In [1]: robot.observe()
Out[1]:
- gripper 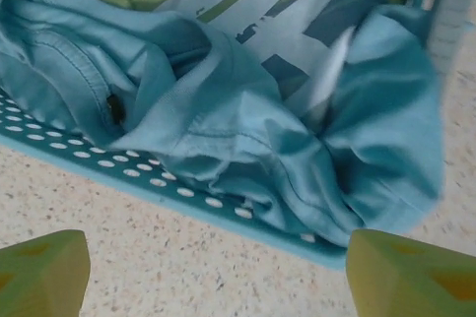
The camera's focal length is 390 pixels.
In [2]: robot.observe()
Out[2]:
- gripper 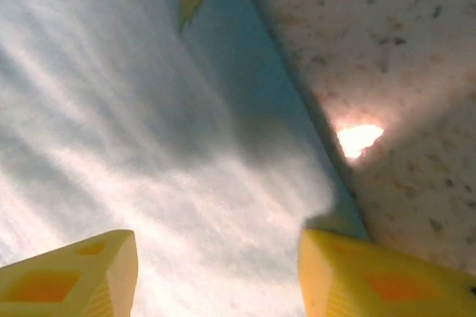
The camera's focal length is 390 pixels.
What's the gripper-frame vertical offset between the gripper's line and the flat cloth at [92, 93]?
Up: 2.7 cm.
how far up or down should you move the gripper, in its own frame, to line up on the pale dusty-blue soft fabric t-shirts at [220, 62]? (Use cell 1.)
Up: 0.8 cm.
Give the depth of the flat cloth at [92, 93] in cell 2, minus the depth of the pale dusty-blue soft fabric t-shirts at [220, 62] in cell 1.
-7.9 cm.
